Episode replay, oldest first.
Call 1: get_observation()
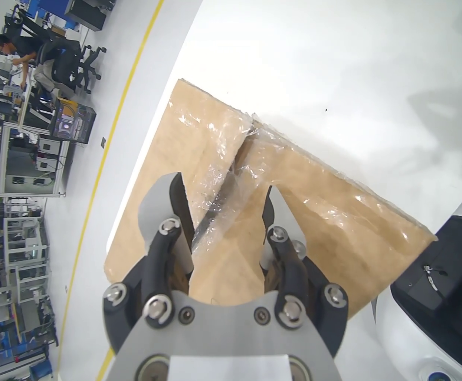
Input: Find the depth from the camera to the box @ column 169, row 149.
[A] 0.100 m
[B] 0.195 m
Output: B
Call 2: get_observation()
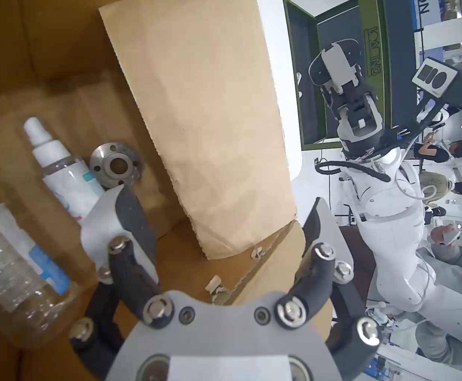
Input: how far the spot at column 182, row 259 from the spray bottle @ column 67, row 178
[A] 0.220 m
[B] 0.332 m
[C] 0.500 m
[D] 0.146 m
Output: D
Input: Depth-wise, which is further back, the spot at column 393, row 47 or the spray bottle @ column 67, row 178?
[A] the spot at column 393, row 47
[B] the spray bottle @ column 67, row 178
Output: A
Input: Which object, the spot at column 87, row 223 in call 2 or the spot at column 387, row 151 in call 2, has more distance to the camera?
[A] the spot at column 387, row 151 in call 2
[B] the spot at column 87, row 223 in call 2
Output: A
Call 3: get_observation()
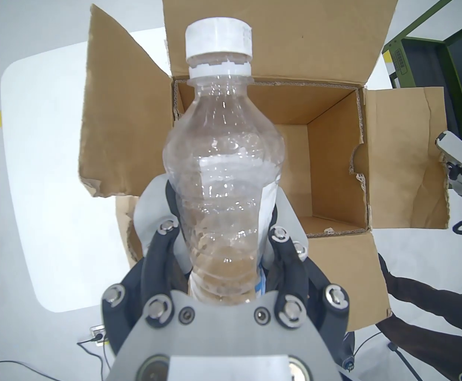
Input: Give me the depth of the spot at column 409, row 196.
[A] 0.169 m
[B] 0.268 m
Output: B
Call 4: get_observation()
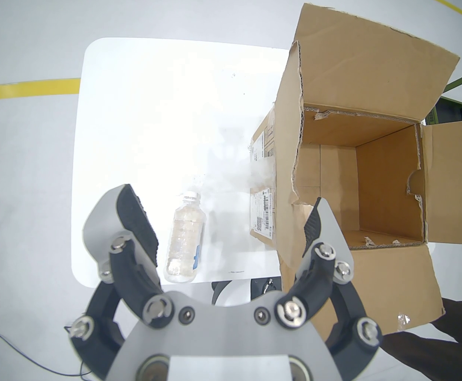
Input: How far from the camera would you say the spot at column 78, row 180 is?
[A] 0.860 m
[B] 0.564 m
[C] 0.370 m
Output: C
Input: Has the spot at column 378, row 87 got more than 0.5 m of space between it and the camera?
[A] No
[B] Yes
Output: A
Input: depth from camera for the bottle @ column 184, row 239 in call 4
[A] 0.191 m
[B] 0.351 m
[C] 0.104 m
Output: B
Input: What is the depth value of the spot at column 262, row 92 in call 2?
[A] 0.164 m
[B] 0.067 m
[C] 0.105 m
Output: A
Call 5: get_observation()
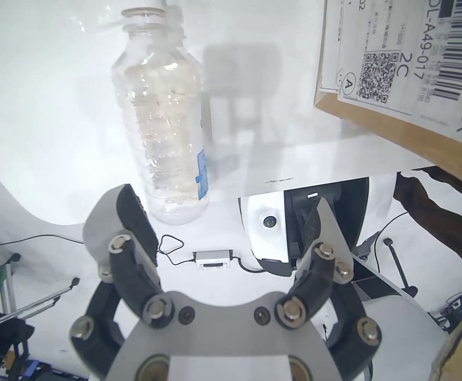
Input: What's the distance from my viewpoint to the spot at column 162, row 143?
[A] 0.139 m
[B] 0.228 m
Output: A
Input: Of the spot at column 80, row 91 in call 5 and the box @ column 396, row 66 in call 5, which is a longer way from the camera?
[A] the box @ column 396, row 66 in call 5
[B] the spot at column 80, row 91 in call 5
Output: B
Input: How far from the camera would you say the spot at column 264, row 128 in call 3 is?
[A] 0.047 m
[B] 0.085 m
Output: B
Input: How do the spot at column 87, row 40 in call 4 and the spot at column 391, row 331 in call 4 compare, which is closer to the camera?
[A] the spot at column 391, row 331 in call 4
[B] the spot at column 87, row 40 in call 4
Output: A
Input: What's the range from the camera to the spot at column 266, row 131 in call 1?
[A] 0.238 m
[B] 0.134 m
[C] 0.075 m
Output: B
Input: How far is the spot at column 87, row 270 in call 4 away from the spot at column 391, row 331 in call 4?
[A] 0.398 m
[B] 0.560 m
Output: B
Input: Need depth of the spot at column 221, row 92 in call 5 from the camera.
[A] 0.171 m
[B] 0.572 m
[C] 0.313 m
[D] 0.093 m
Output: A
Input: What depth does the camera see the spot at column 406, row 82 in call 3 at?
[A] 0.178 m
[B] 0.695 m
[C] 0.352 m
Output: B
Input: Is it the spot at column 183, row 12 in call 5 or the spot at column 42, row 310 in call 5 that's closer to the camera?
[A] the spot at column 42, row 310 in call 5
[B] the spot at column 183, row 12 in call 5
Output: B
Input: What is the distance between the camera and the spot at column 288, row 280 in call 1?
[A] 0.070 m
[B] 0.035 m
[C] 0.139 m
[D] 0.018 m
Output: A
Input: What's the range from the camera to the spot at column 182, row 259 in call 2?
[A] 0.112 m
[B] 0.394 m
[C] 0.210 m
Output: C
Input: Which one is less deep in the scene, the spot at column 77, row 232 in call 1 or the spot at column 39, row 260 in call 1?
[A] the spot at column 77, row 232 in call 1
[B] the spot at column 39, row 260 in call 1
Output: A
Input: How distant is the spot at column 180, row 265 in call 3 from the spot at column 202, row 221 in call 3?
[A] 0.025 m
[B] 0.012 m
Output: A
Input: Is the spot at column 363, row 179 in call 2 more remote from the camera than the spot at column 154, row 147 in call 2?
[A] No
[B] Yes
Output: B
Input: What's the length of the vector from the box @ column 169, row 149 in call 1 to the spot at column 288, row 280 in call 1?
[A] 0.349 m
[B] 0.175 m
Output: B
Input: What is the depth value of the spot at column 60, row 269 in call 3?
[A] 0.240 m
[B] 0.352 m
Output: B
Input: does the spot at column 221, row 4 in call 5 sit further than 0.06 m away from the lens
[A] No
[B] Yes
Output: B
